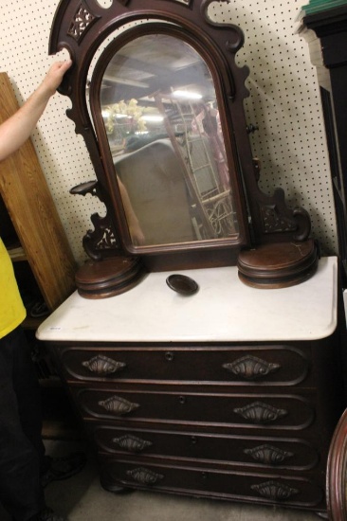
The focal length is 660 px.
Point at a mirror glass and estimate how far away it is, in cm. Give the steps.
Pixel: (167, 143)
Edges: (144, 35), (190, 242)
Size in the image = sqrt((190 - 144)^2 + (242 - 35)^2) = 212 px
Real size: about 78.3 cm
Distance = focal length * real size / size in the image = 660 * 78.3 / 212 = 243.8 cm
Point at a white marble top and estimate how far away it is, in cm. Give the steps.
Pixel: (202, 311)
Edges: (37, 331), (336, 302)
Size in the image = sqrt((336 - 37)^2 + (331 - 302)^2) = 300 px
Real size: about 106.1 cm
Distance = focal length * real size / size in the image = 660 * 106.1 / 300 = 233.4 cm
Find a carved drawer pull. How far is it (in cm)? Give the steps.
Pixel: (251, 368)
Edges: (223, 367), (279, 368)
Size in the image = sqrt((279 - 223)^2 + (368 - 367)^2) = 56 px
Real size: about 18.7 cm
Distance = focal length * real size / size in the image = 660 * 18.7 / 56 = 220.4 cm
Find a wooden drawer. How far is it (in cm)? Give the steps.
Pixel: (188, 363)
Edges: (61, 363), (309, 365)
Size in the image = sqrt((309 - 61)^2 + (365 - 363)^2) = 248 px
Real size: about 86.3 cm
Distance = focal length * real size / size in the image = 660 * 86.3 / 248 = 229.7 cm
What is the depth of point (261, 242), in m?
2.493
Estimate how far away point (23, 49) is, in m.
2.581
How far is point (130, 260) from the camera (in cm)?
264.3
